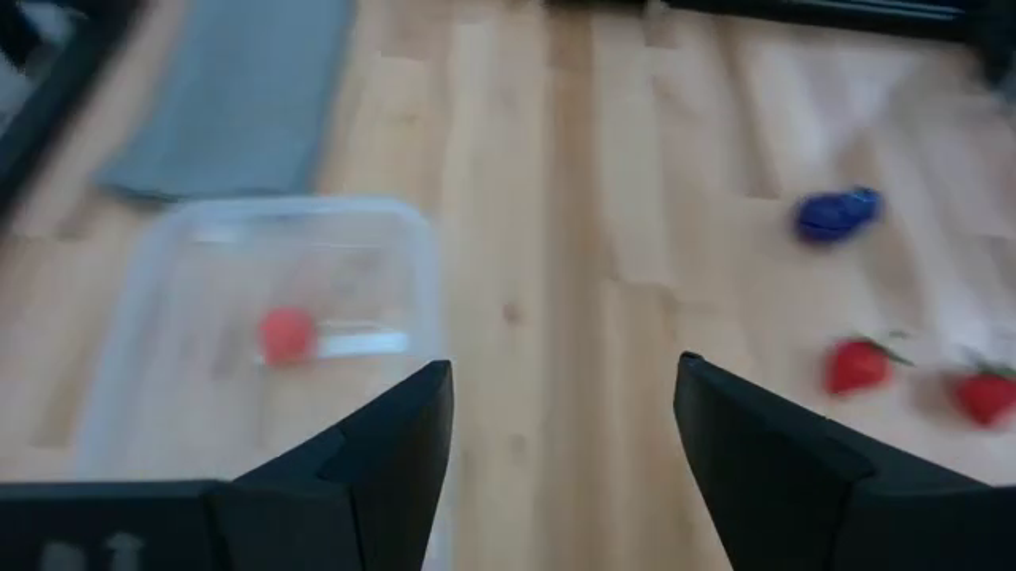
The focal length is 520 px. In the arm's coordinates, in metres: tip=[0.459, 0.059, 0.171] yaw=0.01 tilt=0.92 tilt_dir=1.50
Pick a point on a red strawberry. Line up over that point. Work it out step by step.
Red strawberry: pixel (859, 365)
Spot straight below the gripper: (501, 516)
Offset right in the picture ≈ 0.196 m
Offset up in the picture ≈ 0.074 m
Picture right, in the arm's axes = (cos(yaw), sin(yaw)) = (cos(0.01), sin(0.01)) = (1.000, 0.010)
Picture up, in the arm's axes = (-sin(yaw), cos(yaw)) = (-0.010, 1.000)
Move = offset right × picture right + offset up × picture up = 0.196 × (1.000, 0.010) + 0.074 × (-0.010, 1.000) = (0.195, 0.076) m
Goal = tip + move = (0.459, 0.059) + (0.195, 0.076) = (0.654, 0.135) m
Length of the move = √(0.195² + 0.076²) = 0.209 m
Already lined up (within 0.02 m)? 0.209 ≥ 0.02, so no
